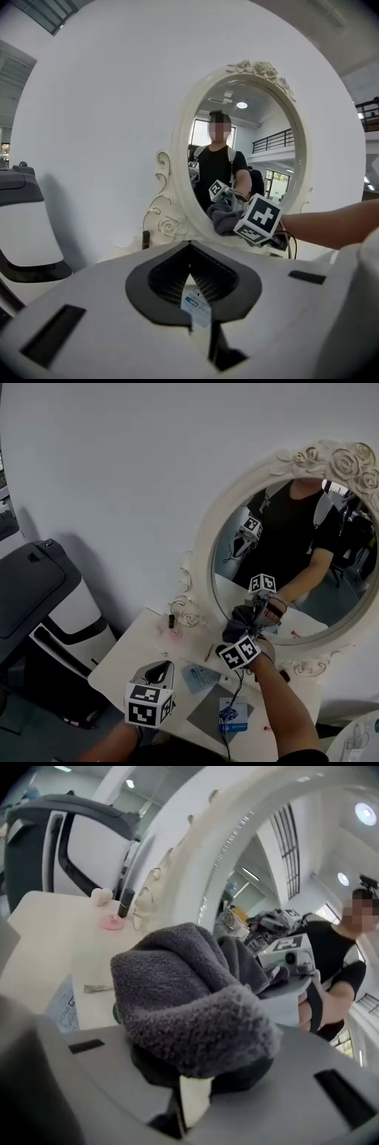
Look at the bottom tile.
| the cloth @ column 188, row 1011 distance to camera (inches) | 2 |
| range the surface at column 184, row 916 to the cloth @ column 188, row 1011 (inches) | 4 |
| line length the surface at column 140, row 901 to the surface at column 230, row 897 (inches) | 32 |
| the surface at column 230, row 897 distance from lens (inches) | 30 |
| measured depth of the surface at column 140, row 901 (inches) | 7 |
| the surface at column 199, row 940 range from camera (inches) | 4 |
